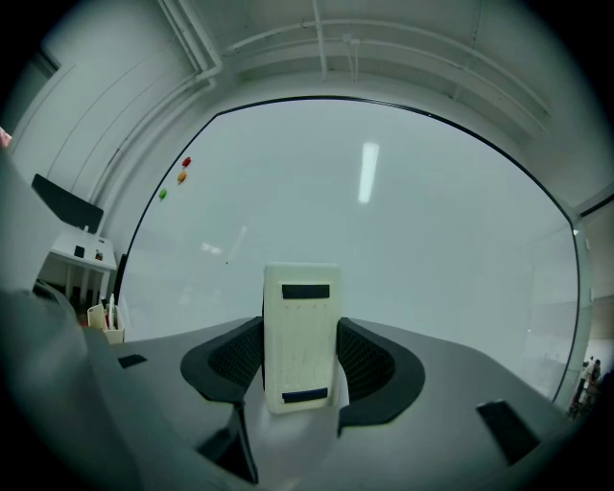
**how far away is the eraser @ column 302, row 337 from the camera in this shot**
8.5cm.

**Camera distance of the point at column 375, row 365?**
5.2cm.

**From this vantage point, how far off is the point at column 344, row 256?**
14.0cm.

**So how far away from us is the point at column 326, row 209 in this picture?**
16.0cm.

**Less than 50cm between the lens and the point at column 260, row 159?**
Yes.

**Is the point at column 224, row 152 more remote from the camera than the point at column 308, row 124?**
Yes.

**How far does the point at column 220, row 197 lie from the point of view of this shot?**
20.9cm.

